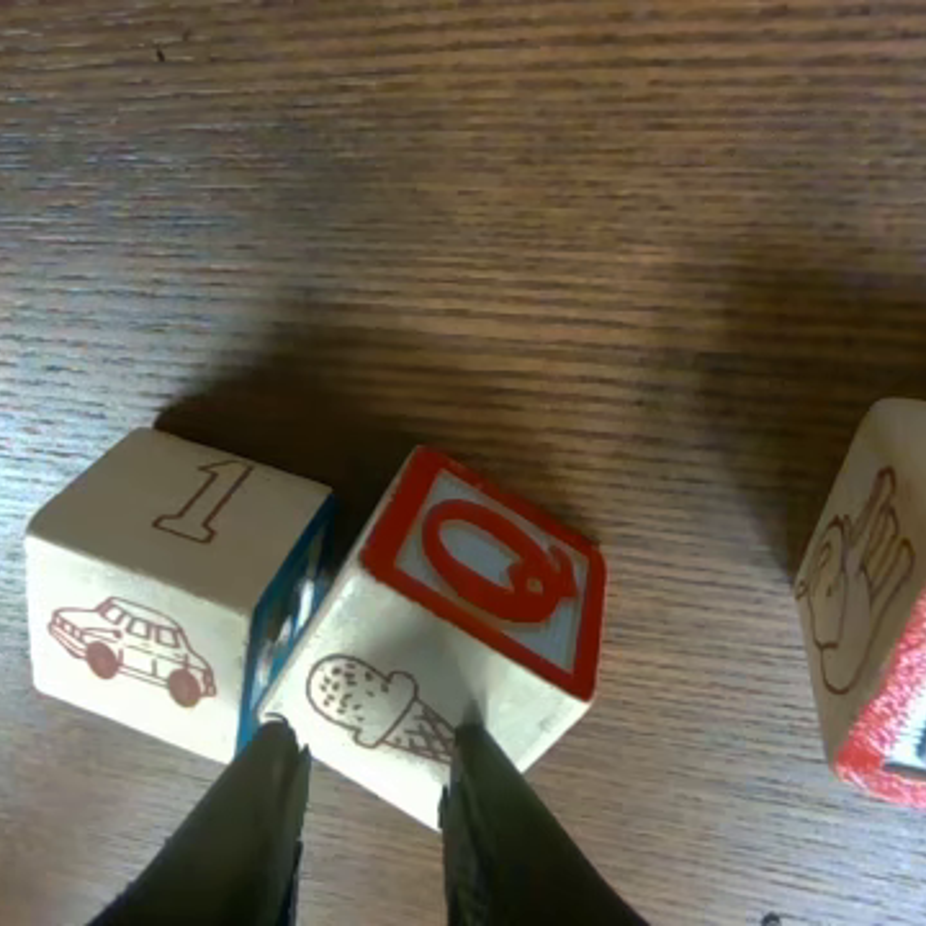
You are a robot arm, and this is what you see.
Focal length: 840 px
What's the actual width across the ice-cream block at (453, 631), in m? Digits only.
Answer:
0.03
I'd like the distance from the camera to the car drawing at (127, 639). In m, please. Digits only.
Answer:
0.10
